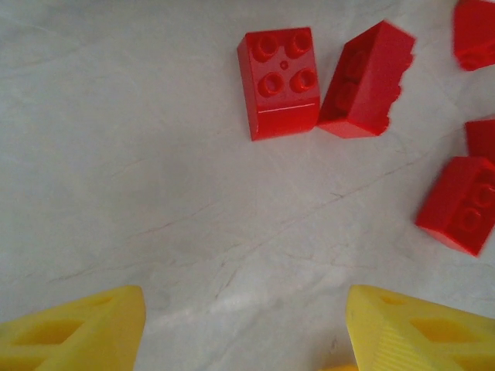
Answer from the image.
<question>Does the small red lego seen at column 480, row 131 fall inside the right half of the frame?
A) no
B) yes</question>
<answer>B</answer>
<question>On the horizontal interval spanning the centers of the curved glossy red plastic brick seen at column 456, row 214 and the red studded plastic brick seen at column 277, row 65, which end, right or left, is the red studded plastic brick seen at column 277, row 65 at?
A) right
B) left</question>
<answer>B</answer>
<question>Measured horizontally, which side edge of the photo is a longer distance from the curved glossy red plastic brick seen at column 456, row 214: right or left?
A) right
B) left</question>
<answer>B</answer>
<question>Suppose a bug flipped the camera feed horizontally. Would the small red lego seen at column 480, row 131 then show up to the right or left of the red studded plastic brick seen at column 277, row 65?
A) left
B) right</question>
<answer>A</answer>
